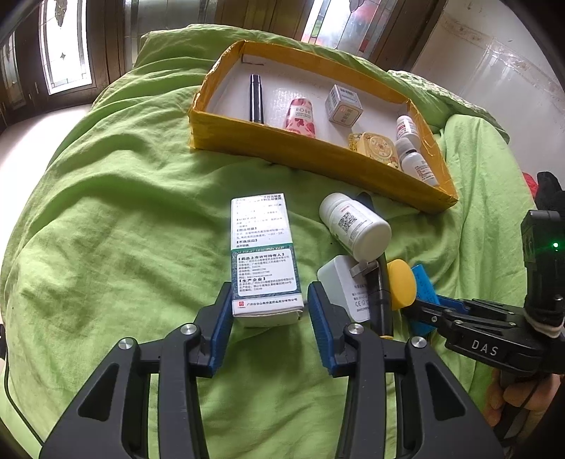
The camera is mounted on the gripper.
distance between the pink rose tube at (x=300, y=117) and the green sheet at (x=123, y=230) - 7.7 inches
depth reading for the white charger plug at (x=344, y=286) - 5.2 inches
farther item, the dark tube at (x=255, y=96) vs the white pill bottle at (x=355, y=224) - The dark tube
the green sheet at (x=123, y=230) camera depth - 4.9 inches
depth to the yellow tin at (x=376, y=146) - 8.1 inches
the yellow cardboard tray at (x=282, y=148) distance to camera - 6.8 inches
the small grey box at (x=344, y=104) depth value - 8.5 inches
the pink rose tube at (x=300, y=117) camera depth - 8.1 inches
